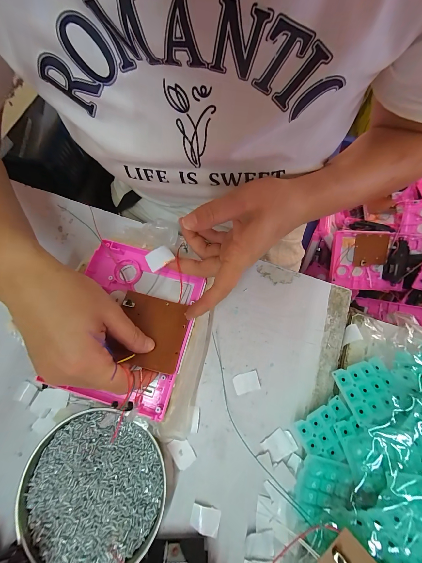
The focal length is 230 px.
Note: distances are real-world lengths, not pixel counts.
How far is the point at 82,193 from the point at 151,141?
2.619ft

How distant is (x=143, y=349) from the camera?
0.218 metres

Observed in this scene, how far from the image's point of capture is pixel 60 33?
6.02 inches

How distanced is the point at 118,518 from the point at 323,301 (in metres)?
0.316

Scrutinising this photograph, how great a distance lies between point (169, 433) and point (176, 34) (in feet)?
1.042

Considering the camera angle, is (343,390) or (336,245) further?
(336,245)

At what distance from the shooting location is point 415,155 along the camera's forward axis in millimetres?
241

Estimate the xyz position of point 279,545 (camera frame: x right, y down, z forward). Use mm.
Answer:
(65, 251, 217)

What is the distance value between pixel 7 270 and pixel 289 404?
0.295 m

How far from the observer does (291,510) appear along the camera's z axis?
0.219 m

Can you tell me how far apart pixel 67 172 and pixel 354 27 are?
935mm

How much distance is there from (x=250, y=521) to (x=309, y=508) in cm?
6.0

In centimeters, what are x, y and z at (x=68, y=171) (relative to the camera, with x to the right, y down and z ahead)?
(-51.0, -39.4, 81.7)

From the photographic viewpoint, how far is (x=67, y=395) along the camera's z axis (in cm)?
25.9

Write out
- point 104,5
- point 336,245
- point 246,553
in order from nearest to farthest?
point 104,5 < point 246,553 < point 336,245

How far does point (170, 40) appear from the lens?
0.484 feet

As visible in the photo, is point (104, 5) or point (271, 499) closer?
point (104, 5)

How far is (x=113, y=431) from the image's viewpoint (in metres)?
0.239

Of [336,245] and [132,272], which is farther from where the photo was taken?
[336,245]

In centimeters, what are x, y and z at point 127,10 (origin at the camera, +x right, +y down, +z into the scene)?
(-5.2, -16.9, 14.1)

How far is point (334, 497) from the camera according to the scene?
0.706 ft

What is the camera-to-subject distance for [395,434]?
0.203 metres

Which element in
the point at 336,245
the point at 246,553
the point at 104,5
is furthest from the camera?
the point at 336,245
